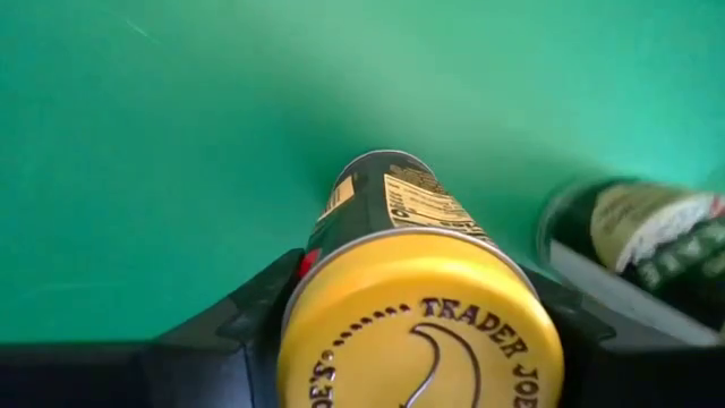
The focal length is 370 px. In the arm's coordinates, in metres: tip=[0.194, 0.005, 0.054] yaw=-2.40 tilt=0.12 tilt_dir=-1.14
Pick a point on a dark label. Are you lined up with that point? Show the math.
Dark label: pixel (368, 207)
Going straight down, the gripper lands at: (396, 265)
Offset right in the image ≈ -0.010 m
Offset up in the image ≈ 0.024 m
Image right, in the arm's axes = (cos(yaw), sin(yaw)) = (cos(-2.40), sin(-2.40)) = (-0.737, -0.675)
Image up, in the arm's axes = (-sin(yaw), cos(yaw)) = (0.675, -0.737)
Move = offset right · image right + offset up · image up = -0.010 · (-0.737, -0.675) + 0.024 · (0.675, -0.737) = (0.024, -0.011) m
Target = tip + move = (0.194, 0.005) + (0.024, -0.011) = (0.218, -0.006) m
Length of the move = √(0.024² + (-0.011)²) = 0.026 m
Lined up (within 0.02 m)? 0.026 ≥ 0.02, so no
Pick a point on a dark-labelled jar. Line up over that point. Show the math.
Dark-labelled jar: pixel (634, 243)
Going straight down, the gripper lands at: (396, 265)
Offset right in the image ≈ 0.092 m
Offset up in the image ≈ -0.002 m
Image right, in the arm's axes = (cos(yaw), sin(yaw)) = (cos(-2.40), sin(-2.40)) = (-0.737, -0.675)
Image up, in the arm's axes = (-sin(yaw), cos(yaw)) = (0.675, -0.737)
Move = offset right · image right + offset up · image up = 0.092 · (-0.737, -0.675) + (-0.002) · (0.675, -0.737) = (-0.069, -0.061) m
Target = tip + move = (0.194, 0.005) + (-0.069, -0.061) = (0.125, -0.056) m
Length of the move = √((-0.069)² + (-0.061)²) = 0.092 m
Lined up already (within 0.02 m)? 0.092 ≥ 0.02, so no
